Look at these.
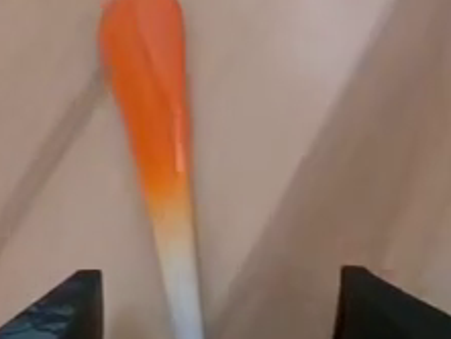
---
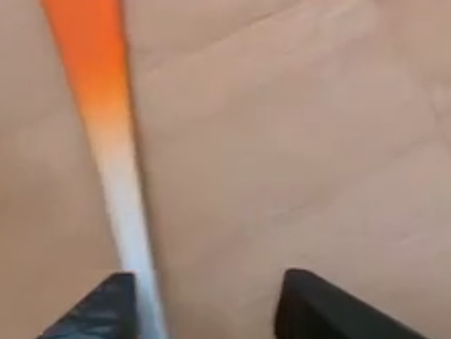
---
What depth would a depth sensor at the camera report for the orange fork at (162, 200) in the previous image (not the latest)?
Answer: approximately 4.8 in
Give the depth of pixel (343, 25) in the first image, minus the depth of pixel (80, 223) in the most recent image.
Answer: 1.0 in
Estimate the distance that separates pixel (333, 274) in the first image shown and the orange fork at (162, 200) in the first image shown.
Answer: approximately 1.3 in
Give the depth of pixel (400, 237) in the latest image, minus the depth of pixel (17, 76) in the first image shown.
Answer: -1.4 in
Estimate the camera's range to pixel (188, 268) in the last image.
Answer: approximately 4.3 in
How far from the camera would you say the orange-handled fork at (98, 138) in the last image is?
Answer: approximately 4.6 in
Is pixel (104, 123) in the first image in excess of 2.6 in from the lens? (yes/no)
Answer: yes
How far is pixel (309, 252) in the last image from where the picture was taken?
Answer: approximately 4.2 in
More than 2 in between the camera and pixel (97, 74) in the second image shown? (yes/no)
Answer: yes
